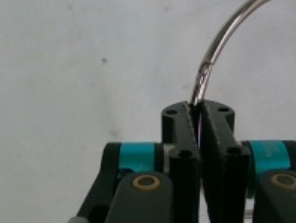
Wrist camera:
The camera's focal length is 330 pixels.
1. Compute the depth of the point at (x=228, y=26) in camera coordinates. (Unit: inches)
5.4 inches
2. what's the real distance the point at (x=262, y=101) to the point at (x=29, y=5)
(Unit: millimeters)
108 millimeters
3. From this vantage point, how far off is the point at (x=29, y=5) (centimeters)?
13.9 centimeters
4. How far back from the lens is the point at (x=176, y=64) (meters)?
0.141 meters
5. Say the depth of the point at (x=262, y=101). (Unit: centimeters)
14.2 centimeters
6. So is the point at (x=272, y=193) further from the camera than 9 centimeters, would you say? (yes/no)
No
